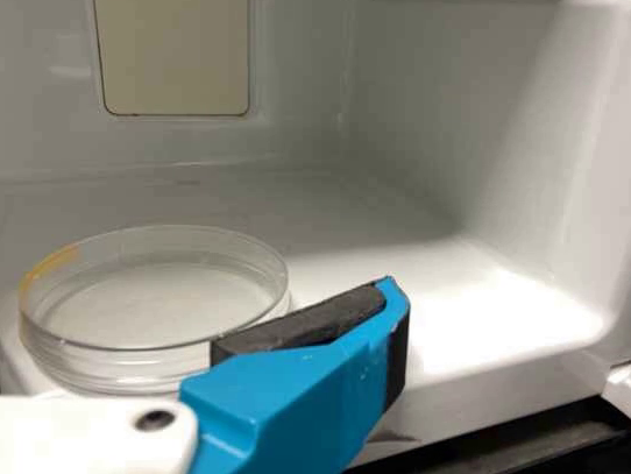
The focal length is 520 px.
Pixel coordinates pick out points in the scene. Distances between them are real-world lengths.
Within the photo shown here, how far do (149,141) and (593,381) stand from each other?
33.4cm

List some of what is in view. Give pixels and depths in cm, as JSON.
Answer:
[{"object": "incubator", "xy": [459, 292], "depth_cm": 24.7}]

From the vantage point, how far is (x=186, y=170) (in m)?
0.414

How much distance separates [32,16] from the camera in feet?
1.138

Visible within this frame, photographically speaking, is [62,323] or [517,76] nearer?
[62,323]

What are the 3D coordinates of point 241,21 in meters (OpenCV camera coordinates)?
(-0.055, -0.161, 0.391)

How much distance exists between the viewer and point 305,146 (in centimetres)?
44.8

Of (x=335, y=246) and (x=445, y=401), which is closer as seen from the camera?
(x=445, y=401)

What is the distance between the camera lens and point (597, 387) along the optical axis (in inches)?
9.07

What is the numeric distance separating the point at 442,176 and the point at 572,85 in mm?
113

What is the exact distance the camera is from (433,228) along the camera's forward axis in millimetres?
319

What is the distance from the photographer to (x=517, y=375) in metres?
0.207

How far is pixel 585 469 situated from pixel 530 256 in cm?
9.7

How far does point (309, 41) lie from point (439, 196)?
0.175 meters

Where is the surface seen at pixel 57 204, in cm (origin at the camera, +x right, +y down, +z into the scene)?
(-16.4, -2.1, 33.8)

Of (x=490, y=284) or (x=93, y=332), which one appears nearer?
(x=93, y=332)

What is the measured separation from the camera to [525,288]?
9.82 inches

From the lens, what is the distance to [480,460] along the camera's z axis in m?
0.211
